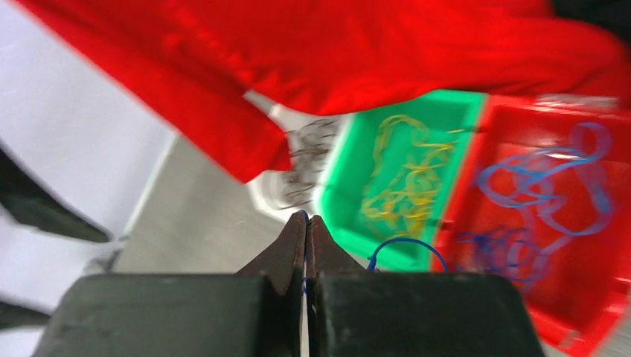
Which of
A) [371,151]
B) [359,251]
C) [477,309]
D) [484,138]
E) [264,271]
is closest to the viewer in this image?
[477,309]

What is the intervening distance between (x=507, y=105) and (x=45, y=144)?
71.6cm

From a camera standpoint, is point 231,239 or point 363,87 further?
point 231,239

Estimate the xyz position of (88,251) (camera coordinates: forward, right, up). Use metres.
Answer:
(0.691, -0.485, -0.150)

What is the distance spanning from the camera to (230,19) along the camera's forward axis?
259mm

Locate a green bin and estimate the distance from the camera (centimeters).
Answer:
(344, 208), 36.2 centimeters

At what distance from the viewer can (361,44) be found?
337 millimetres

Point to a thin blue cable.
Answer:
(402, 239)

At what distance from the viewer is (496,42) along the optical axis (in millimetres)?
329

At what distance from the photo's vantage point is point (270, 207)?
16.55 inches

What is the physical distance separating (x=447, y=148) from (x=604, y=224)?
14.5 cm

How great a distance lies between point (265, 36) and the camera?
0.931ft

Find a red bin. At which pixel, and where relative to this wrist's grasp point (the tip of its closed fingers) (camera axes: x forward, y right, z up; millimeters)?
(595, 320), offset (66, 195, -75)

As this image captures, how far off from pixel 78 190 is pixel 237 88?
54.7cm

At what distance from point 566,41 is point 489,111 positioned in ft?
0.372

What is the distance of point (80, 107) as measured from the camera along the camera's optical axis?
1.968 feet

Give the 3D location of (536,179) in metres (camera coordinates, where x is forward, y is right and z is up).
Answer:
(0.305, 0.216, 0.003)

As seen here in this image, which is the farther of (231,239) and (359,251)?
(231,239)

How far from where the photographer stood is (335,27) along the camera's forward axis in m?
0.326

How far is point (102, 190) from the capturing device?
67.4 cm
